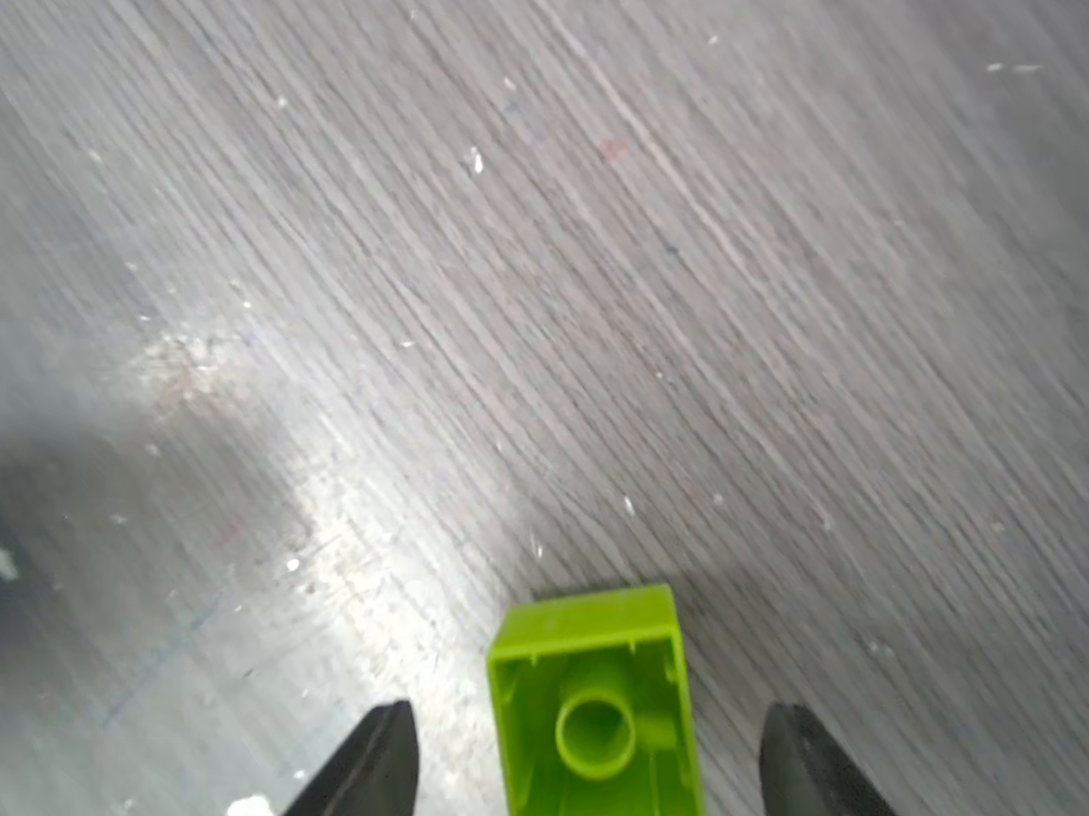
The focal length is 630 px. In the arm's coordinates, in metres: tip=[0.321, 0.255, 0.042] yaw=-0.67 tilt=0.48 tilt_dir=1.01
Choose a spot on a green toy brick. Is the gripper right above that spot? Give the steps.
Green toy brick: at (586, 658)
Spot straight below the gripper: (608, 702)
Gap right in the picture ≈ -0.004 m
Gap up in the picture ≈ 0.005 m
Picture right, in the arm's axes = (cos(yaw), sin(yaw)) = (cos(-0.67), sin(-0.67)) = (0.784, -0.621)
Picture up, in the arm's axes = (-sin(yaw), cos(yaw)) = (0.621, 0.784)
Move = gap right × picture right + gap up × picture up = -0.004 × (0.784, -0.621) + 0.005 × (0.621, 0.784) = (0.000, 0.006) m
Target = tip + move = (0.321, 0.255) + (0.000, 0.006) = (0.321, 0.261) m
Length of the move = √(0.000² + 0.006²) = 0.006 m
Lined up (within 0.02 m)? 0.006 < 0.02, so yes
